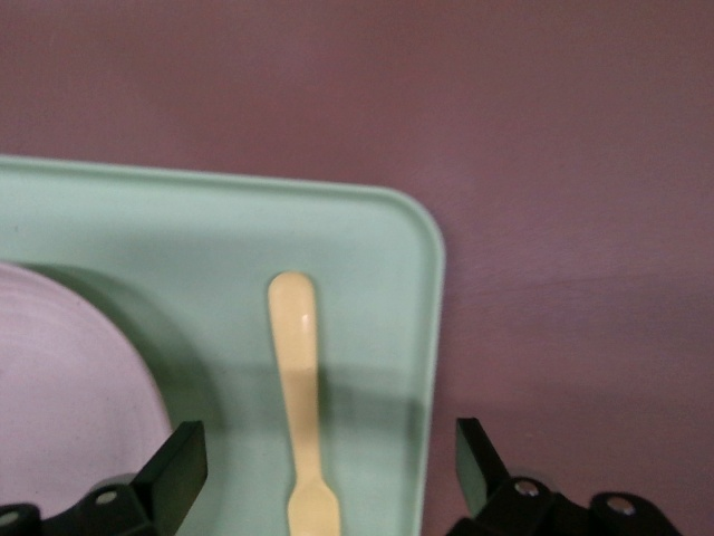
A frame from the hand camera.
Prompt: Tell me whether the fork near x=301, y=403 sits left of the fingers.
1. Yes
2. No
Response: 1. Yes

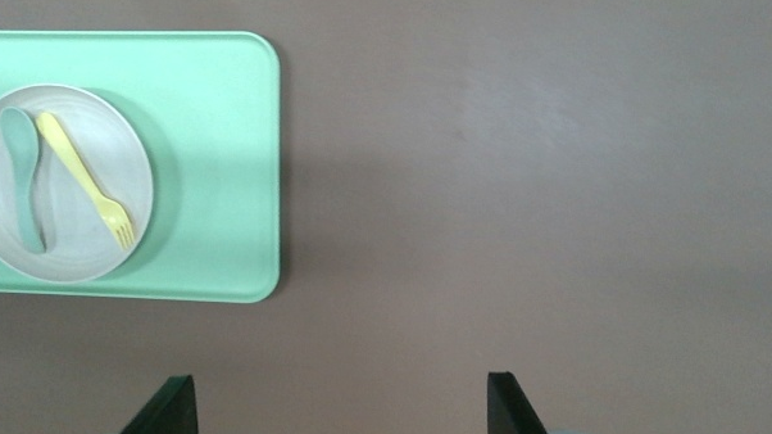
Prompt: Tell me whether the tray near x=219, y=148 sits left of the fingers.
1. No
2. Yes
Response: 2. Yes

